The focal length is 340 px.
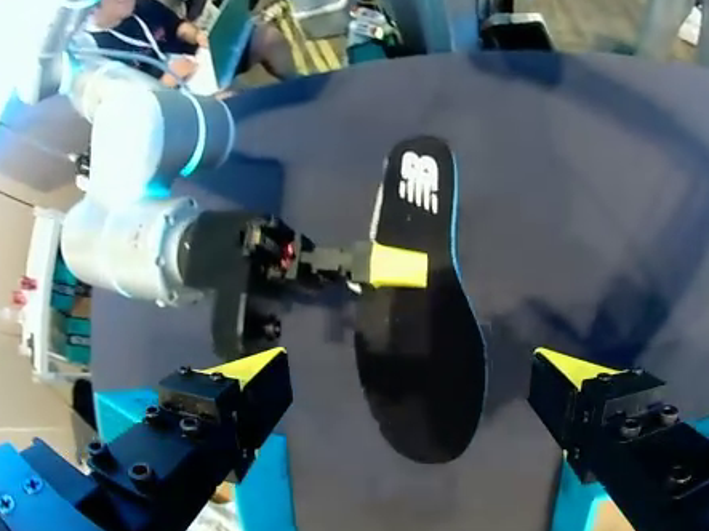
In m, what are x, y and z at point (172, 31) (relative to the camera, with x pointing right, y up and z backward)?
(-0.798, 0.893, -0.982)

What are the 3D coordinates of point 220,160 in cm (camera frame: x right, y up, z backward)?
(-16.7, 12.0, -37.5)

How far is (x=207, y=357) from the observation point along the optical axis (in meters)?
0.553

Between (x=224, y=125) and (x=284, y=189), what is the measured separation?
0.656ft

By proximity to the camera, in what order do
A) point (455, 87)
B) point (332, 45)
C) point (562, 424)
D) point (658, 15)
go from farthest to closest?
point (332, 45)
point (658, 15)
point (455, 87)
point (562, 424)

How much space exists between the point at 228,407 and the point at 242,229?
0.564 ft

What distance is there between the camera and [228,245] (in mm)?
230

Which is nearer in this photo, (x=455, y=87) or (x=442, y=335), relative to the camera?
(x=442, y=335)

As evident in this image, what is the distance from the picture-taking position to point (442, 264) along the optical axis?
226mm

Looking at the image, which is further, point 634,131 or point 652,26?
point 652,26

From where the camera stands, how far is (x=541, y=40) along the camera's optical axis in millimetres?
835

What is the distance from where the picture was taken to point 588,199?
381 millimetres

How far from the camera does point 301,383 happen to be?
485 mm

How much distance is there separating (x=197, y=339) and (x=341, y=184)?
38.2 cm

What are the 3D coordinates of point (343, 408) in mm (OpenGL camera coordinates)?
(-22, -206, -459)

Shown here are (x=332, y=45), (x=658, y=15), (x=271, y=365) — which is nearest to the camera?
(x=271, y=365)

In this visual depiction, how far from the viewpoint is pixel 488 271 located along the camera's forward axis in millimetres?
419

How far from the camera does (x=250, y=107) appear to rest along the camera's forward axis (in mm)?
617

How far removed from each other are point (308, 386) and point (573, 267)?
410 mm

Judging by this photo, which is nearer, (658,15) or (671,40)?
(658,15)

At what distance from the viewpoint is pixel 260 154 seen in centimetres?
58.2

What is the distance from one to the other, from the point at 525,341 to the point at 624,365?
153 millimetres

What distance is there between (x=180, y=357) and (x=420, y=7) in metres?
0.941
